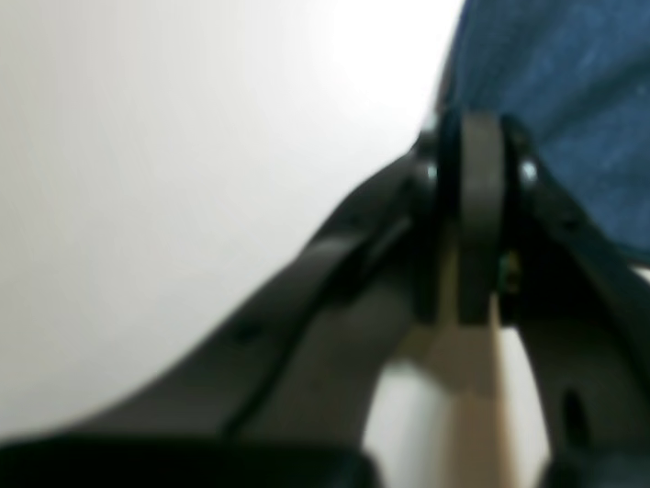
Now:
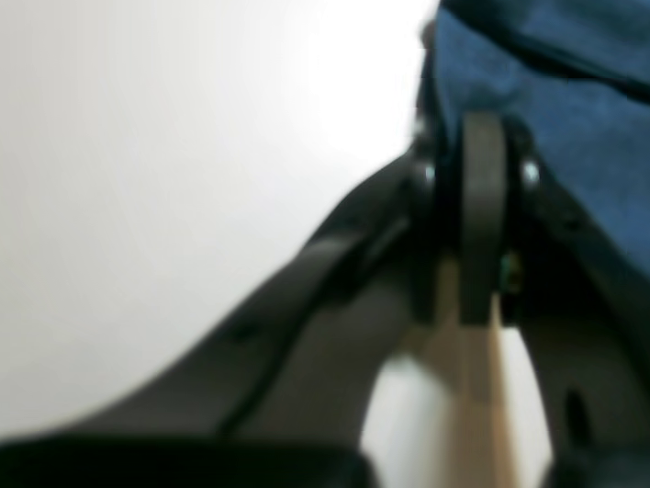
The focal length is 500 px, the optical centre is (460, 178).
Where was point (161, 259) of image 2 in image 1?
[349, 81]
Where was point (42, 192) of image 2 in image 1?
[235, 26]
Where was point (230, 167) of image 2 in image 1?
out of view
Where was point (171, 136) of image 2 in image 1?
out of view
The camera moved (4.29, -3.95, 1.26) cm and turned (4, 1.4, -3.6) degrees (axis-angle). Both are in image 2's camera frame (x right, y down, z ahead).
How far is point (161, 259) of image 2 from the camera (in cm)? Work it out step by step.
In image 1: (349, 81)
Lens distortion: small
Without the rotation = (349, 81) rotated by (-4, -1.4, 3.6) degrees = (343, 109)
Shift in x = 343 - 161 = 182 px
Pixels from centre = 343 - 460 = -117 px
Depth = (focal length · move right - pixels from centre · move ahead) / shift = (500 · 4.29 - (-117) · 1.26) / 182 = (2145 - (-147.42)) / 182 = 2292.42 / 182 = 12.6 cm
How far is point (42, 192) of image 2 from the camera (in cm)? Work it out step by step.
In image 1: (235, 26)
Lens distortion: small
Without the rotation = (235, 26) rotated by (-4, -1.4, 3.6) degrees = (234, 48)
Shift in x = 234 - 42 = 192 px
Pixels from centre = 234 - 460 = -226 px
Depth = (focal length · move right - pixels from centre · move ahead) / shift = (500 · 4.29 - (-226) · 1.26) / 192 = (2145 - (-284.76)) / 192 = 2429.76 / 192 = 12.7 cm
